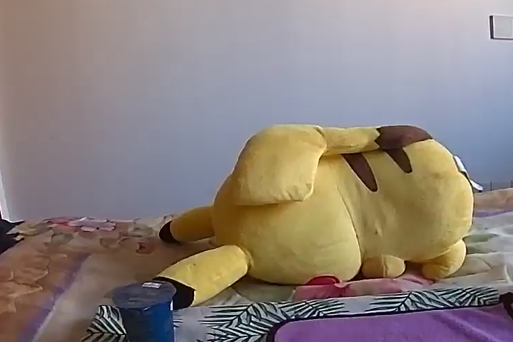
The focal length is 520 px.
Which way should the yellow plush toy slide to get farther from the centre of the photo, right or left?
right
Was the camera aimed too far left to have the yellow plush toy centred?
yes
